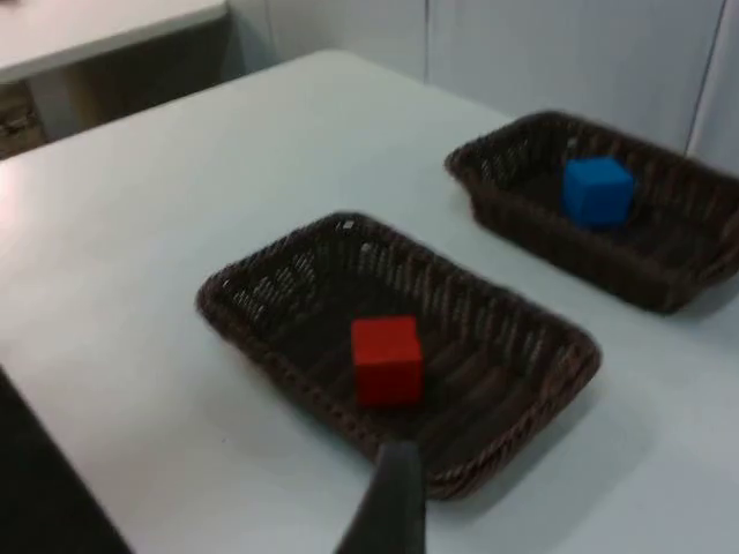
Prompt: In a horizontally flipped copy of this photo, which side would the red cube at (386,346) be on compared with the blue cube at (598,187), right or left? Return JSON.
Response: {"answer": "right"}

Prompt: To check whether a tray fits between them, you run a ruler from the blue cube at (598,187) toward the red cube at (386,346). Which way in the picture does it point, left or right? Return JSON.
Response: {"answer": "left"}

